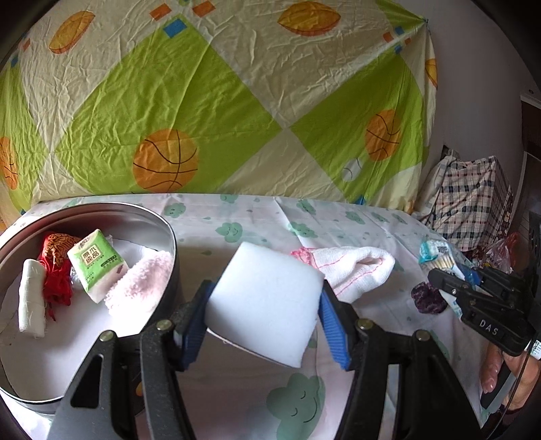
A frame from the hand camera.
the spot at pixel (347, 383) depth value - 13.1 centimetres
depth to the spot at pixel (208, 214) - 37.4 centimetres
the spot at pixel (328, 178)/the spot at pixel (236, 168) closer to camera - the spot at pixel (236, 168)
the spot at pixel (90, 281) distance from lens - 12.9 centimetres
the spot at pixel (320, 394) z-depth - 12.3 centimetres
